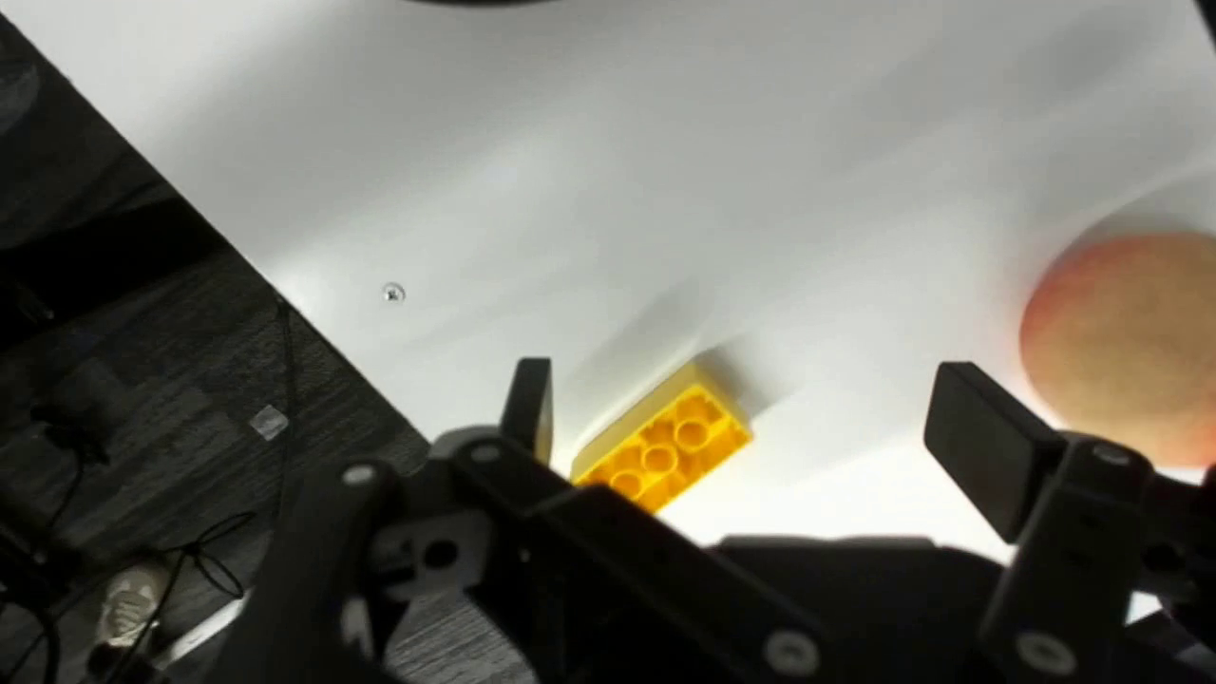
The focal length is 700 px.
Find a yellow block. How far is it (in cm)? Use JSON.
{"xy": [681, 430], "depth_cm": 25.1}
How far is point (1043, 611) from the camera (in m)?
0.072
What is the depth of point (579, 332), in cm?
25.7
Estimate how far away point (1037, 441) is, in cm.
12.4
